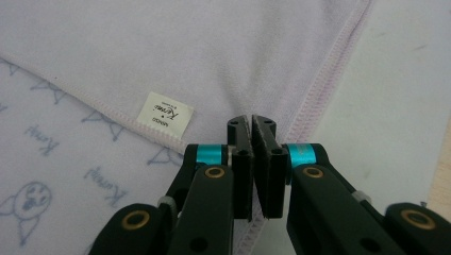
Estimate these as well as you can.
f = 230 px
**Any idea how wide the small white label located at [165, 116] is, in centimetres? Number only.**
2.1

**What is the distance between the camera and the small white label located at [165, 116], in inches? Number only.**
5.4

